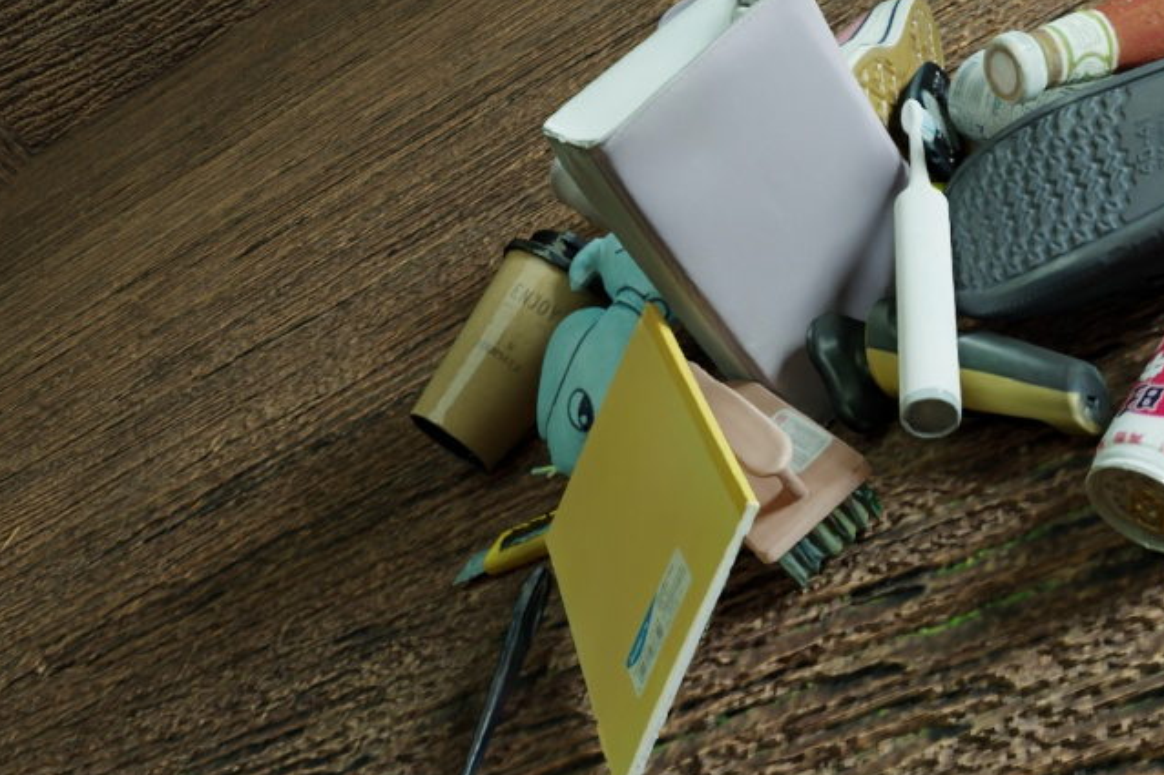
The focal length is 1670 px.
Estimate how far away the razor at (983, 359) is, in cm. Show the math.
Opposite edges: (815, 368), (1099, 370)
Actual size parallel to the image plane ≈ 13.0 cm
Apparent size = √((1099 - 815)² + (370 - 368)²) = 284 px
Depth = focal length · actual size / apparent size = 1670 · 13.0 / 284 = 76.4 cm
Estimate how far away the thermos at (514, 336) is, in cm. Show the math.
Opposite edges: (580, 236), (453, 453)
Actual size parallel to the image plane ≈ 15.5 cm
Apparent size = √((580 - 453)² + (453 - 236)²) = 251 px
Depth = focal length · actual size / apparent size = 1670 · 15.5 / 251 = 103.1 cm
